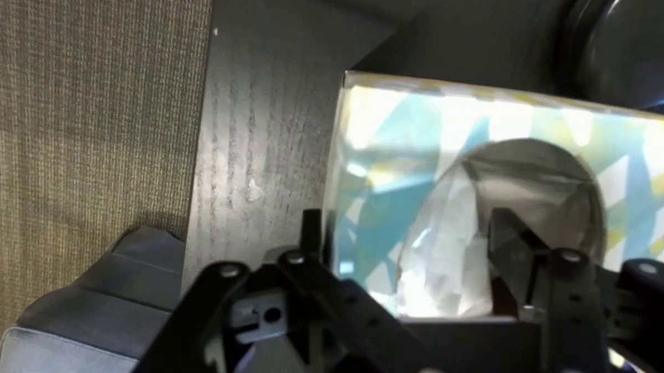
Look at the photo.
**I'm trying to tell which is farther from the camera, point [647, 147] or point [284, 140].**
Point [284, 140]

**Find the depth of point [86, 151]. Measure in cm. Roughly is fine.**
Approximately 103 centimeters

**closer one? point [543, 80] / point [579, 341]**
Point [579, 341]

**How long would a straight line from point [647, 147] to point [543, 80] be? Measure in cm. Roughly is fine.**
Approximately 14 centimeters

